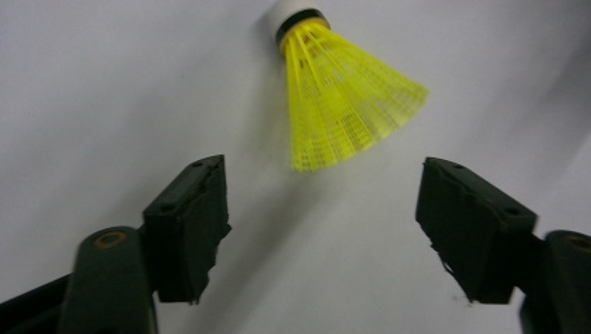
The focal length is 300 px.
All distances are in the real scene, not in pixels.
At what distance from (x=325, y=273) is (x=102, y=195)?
4.55 inches

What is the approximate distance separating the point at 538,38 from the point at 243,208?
20.8 centimetres

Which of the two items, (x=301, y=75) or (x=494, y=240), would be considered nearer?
(x=494, y=240)

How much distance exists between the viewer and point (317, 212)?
15.9 cm

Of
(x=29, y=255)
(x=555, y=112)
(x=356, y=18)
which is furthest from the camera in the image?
(x=555, y=112)

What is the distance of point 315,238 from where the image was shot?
158 millimetres

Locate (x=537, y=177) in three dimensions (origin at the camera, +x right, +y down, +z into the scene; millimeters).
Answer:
(148, 6, 184)

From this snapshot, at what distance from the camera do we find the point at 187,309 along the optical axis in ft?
0.477

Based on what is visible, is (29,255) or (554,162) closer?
(29,255)

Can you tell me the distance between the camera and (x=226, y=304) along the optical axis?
149 millimetres

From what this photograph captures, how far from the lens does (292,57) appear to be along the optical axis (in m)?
0.139

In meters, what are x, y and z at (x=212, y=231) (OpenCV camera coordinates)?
(-0.024, 0.019, 0.087)

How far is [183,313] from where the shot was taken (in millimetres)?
145

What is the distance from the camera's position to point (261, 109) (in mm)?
156

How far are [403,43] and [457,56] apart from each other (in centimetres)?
3.5

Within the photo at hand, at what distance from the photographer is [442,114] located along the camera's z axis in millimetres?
175

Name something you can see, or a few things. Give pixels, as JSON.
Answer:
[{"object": "shuttlecock", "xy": [342, 105]}]

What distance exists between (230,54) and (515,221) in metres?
0.139
